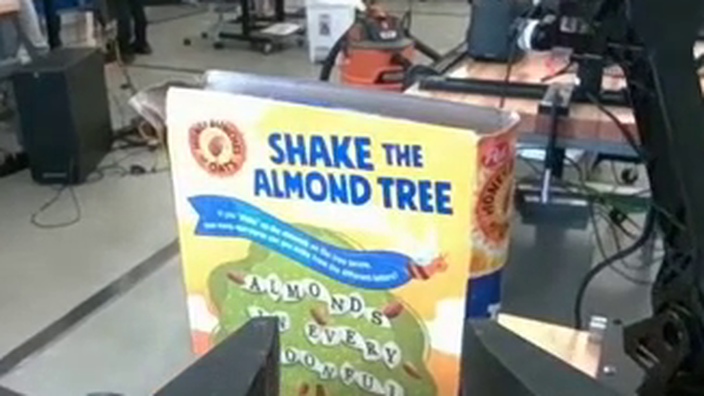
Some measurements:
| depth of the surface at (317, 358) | 0.433 m. |
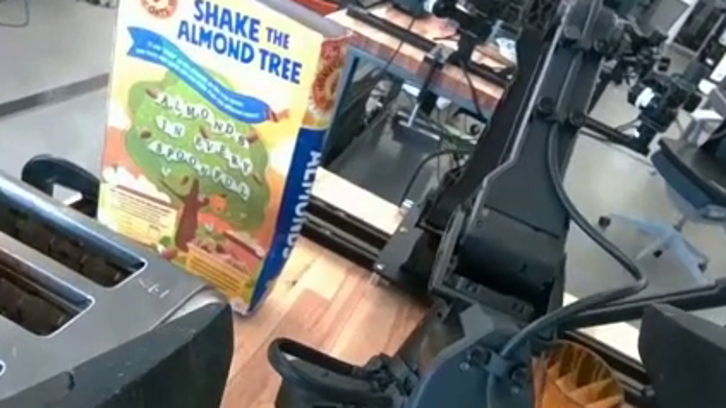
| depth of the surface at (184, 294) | 0.351 m. |
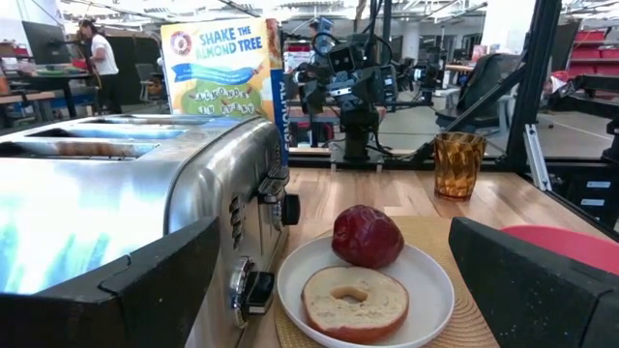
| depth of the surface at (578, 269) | 0.068 m. |
